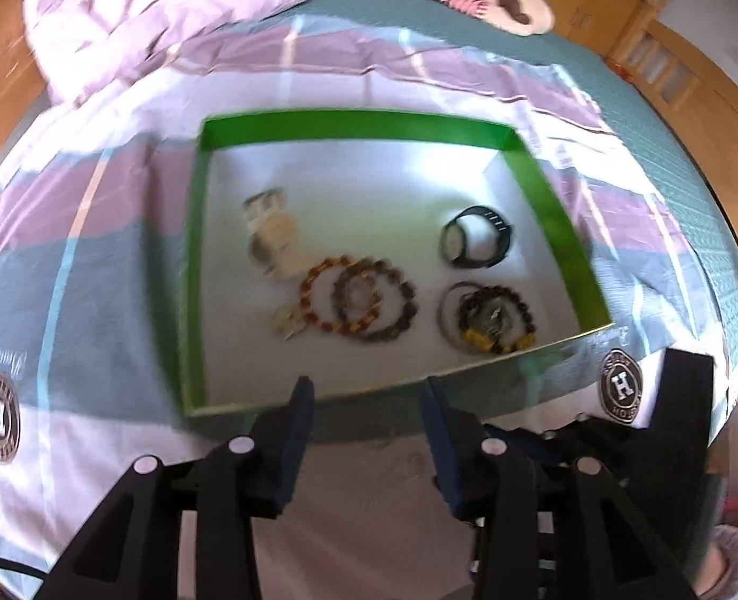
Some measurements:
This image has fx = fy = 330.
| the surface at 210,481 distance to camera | 6.2 cm |
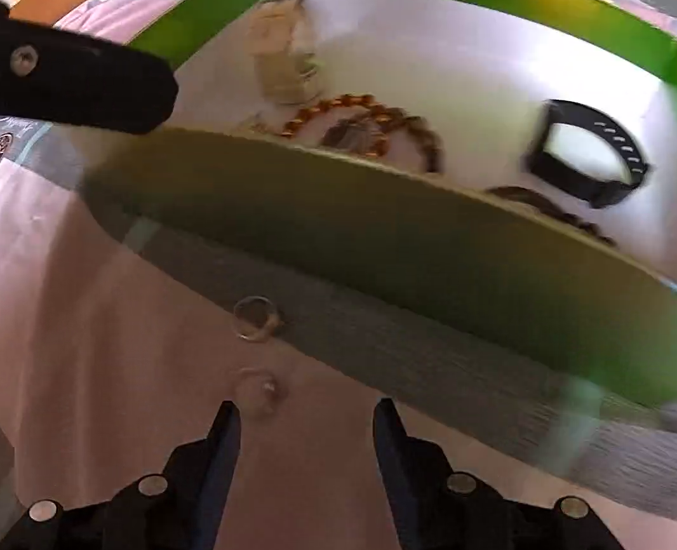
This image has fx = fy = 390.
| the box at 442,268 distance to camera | 11.1 cm |
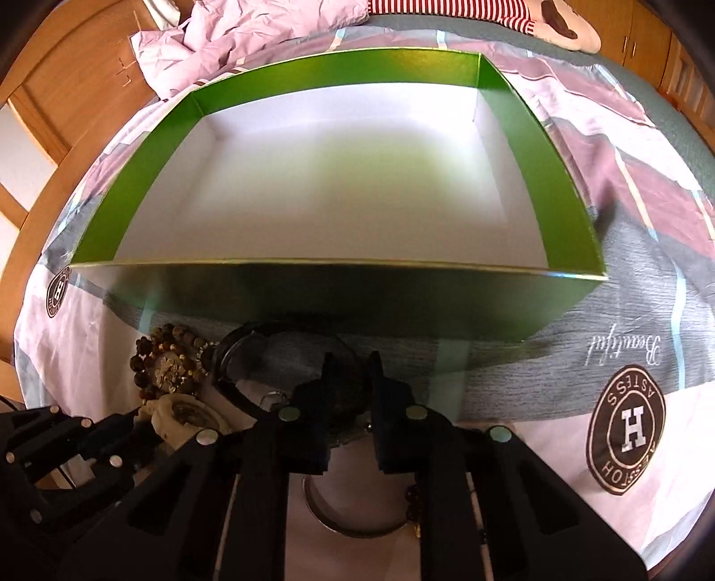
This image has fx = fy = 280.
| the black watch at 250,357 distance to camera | 13.4 cm |
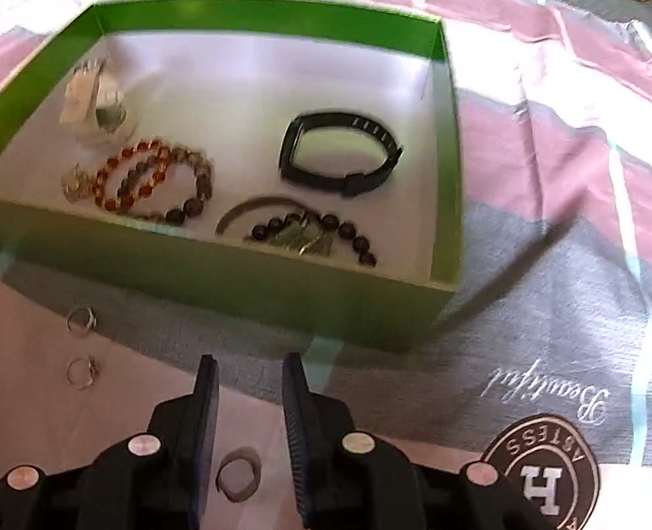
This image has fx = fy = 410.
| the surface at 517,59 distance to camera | 34.5 cm |
